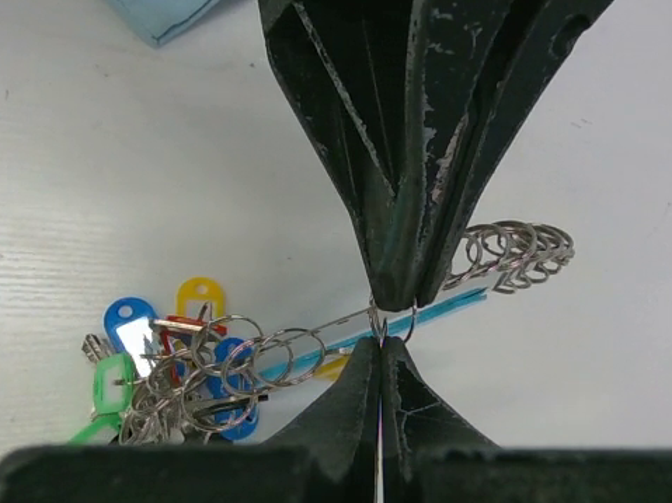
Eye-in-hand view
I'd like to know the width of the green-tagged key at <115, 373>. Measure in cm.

1.6 cm

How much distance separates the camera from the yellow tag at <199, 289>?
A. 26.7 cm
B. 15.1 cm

A

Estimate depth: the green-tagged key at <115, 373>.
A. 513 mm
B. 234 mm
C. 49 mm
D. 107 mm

B

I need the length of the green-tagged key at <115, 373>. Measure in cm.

2.5 cm

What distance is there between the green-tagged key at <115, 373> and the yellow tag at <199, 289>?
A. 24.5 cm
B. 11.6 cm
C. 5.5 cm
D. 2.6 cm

C

